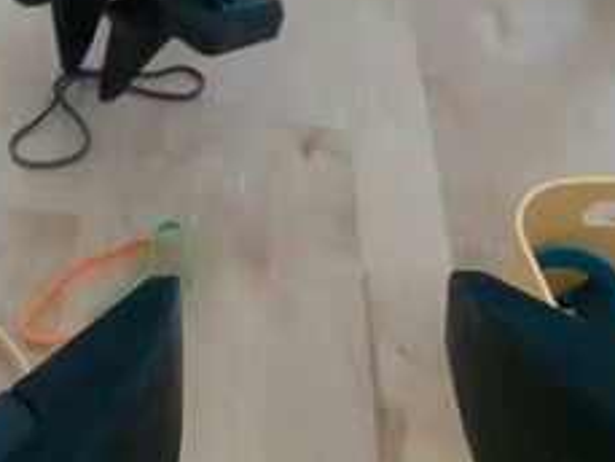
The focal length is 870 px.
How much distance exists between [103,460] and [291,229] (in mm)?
376

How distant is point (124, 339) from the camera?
0.278 ft

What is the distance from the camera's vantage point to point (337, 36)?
1.786ft

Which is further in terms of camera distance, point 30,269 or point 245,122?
point 245,122

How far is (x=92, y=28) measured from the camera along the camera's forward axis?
1.456ft

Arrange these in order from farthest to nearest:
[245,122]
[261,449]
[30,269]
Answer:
[245,122] > [30,269] > [261,449]

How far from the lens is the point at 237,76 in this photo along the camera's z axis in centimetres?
50.6

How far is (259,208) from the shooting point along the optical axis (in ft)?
1.468

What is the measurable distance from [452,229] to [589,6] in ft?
0.823

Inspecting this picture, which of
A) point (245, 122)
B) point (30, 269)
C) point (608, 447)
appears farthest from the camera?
point (245, 122)

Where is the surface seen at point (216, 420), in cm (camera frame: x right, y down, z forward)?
(-3.9, 7.9, 37.3)

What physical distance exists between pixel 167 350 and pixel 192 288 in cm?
32.1

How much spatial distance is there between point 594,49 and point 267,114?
239 millimetres

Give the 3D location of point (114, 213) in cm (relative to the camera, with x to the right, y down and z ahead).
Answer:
(-9.7, -0.9, 42.7)

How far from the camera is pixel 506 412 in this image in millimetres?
93

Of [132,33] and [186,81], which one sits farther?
[186,81]

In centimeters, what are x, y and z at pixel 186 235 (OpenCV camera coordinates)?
(-6.0, 0.1, 42.8)

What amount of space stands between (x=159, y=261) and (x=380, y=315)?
0.107 meters

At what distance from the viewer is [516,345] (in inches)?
3.46

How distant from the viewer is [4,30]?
0.490 meters

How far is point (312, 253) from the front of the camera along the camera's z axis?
436mm

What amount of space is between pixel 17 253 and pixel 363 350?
167mm
